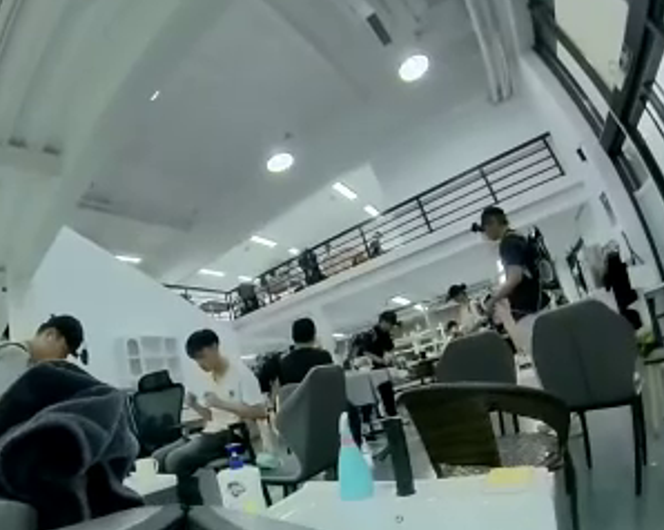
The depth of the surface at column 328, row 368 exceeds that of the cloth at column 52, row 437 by 1.25 metres.
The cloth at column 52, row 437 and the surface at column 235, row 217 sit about 6.65 metres from each other.
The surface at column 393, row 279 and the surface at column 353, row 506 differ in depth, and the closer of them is the surface at column 353, row 506.
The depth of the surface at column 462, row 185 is 6.25 metres.
